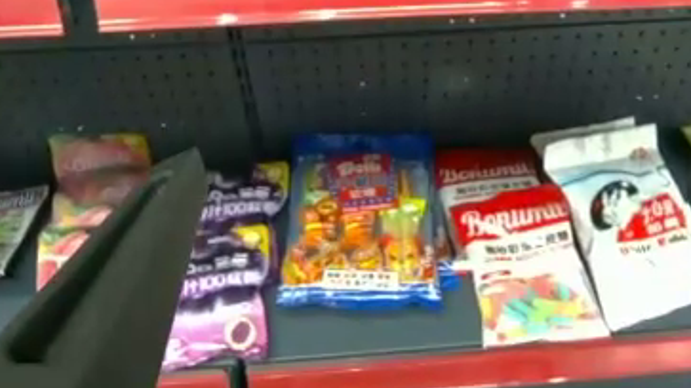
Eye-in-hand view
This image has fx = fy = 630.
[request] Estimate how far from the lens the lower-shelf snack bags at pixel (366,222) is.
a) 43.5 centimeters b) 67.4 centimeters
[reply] b)
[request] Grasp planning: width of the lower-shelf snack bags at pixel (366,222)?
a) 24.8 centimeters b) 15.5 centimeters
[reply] b)
